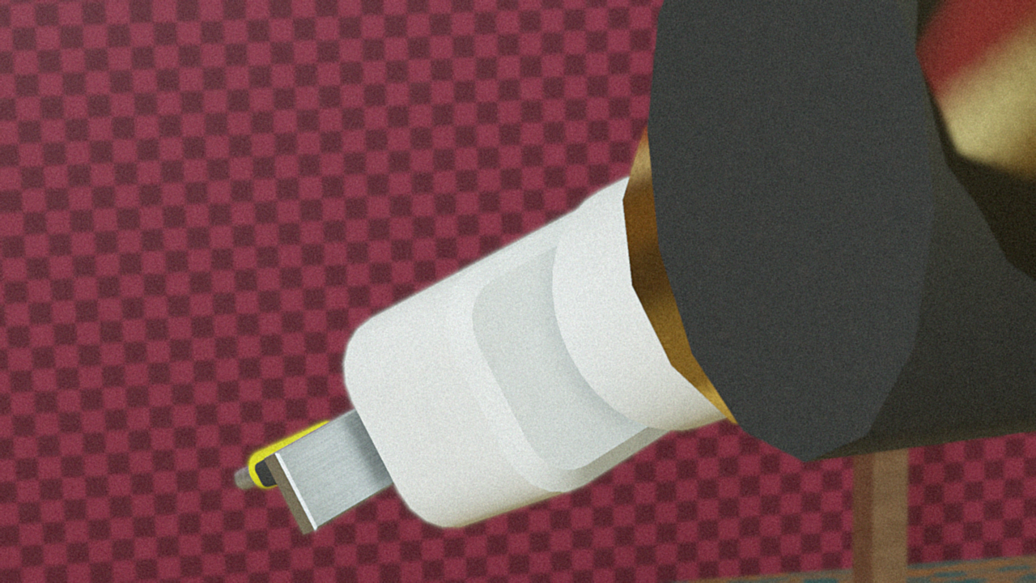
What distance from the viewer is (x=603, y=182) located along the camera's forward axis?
4.01 meters

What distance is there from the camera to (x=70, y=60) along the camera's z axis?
3827 mm

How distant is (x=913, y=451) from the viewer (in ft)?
13.78

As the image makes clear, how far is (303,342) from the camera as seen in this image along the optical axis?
397.8 centimetres

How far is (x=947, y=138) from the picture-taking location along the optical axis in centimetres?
33.6

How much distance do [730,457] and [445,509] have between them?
3683 millimetres

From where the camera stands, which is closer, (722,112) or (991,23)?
(991,23)

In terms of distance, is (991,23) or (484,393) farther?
(484,393)

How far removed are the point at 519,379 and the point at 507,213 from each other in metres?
3.53

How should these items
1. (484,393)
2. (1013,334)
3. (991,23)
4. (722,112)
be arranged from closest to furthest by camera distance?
(991,23) < (1013,334) < (722,112) < (484,393)

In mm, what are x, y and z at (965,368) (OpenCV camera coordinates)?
(66, 11, 356)

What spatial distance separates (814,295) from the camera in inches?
14.68

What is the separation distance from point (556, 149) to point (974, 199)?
3.65 metres

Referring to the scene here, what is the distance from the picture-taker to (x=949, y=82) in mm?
328

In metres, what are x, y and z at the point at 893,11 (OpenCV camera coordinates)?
(0.054, -0.040, 0.343)

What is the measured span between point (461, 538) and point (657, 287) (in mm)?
3686

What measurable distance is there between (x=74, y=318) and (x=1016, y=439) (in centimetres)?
164.6

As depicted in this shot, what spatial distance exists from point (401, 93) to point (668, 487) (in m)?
0.83

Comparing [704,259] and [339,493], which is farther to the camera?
[339,493]

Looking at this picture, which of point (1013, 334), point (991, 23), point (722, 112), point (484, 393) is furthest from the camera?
point (484, 393)

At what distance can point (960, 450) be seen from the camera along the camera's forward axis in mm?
4213

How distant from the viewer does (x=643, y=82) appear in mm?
3992

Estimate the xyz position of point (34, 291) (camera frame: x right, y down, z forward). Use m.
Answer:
(-0.783, -0.001, 3.887)
